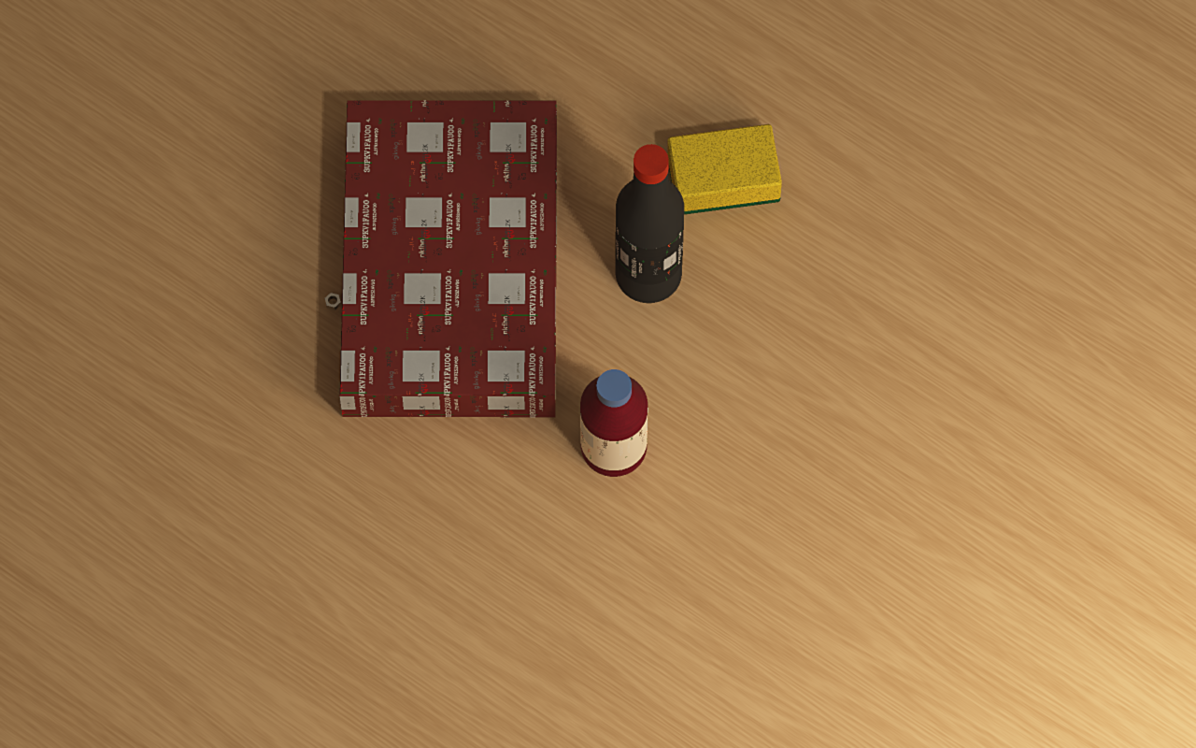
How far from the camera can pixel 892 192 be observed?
425.8 cm

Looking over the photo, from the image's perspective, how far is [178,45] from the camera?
431.9 centimetres

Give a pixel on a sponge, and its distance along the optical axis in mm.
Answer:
(725, 168), 4225 mm

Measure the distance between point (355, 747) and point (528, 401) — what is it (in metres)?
0.344

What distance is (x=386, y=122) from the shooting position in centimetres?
423.0

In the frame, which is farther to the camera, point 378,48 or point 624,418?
point 378,48

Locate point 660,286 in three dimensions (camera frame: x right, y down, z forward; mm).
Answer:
(55, -78, 4186)

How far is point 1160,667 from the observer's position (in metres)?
4.076

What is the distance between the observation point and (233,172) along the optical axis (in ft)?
14.000

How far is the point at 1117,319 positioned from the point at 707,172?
1.278 ft

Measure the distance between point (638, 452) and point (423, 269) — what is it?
25.5cm

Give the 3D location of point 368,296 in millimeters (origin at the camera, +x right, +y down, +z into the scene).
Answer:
(-203, -68, 4162)

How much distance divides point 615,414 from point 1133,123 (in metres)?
0.592

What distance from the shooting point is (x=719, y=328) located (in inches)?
165.54

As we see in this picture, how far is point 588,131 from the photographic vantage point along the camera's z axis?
428.3cm

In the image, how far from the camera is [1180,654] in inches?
160.68
